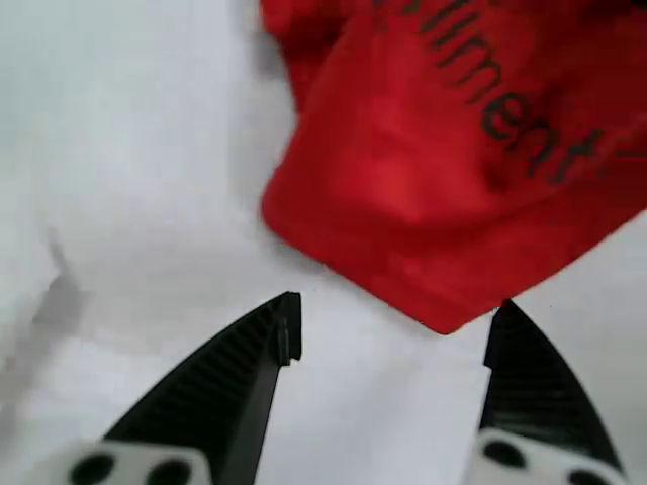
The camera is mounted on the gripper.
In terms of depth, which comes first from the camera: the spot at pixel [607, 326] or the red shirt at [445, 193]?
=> the red shirt at [445, 193]
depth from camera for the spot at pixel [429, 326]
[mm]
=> around 176 mm
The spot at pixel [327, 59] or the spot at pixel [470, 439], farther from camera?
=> the spot at pixel [470, 439]
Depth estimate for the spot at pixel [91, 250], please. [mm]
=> around 183 mm
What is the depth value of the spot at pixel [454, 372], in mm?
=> around 189 mm
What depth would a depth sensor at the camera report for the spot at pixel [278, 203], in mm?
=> around 167 mm
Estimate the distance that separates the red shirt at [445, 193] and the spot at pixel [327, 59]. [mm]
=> around 61 mm
